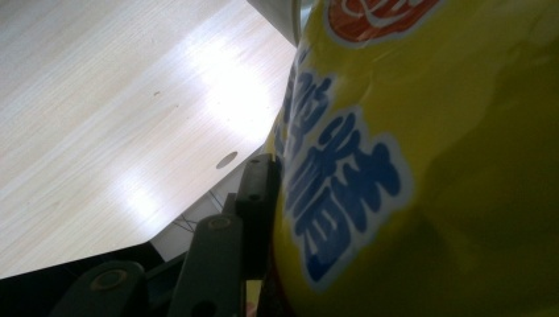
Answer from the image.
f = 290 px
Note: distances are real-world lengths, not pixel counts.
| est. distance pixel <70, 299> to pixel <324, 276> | 2 inches |
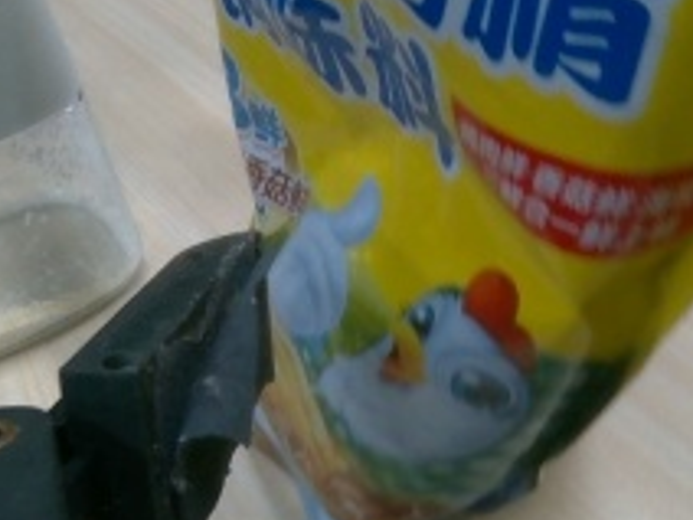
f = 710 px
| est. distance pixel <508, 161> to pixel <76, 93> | 6 inches |
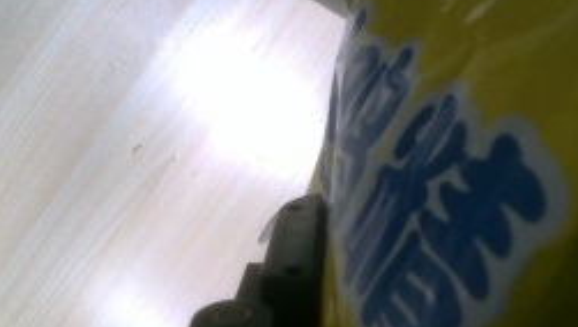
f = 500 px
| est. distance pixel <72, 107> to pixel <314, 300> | 7 inches |
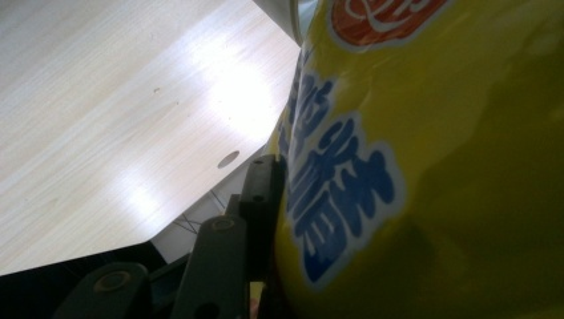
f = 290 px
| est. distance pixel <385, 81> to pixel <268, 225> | 2 inches |
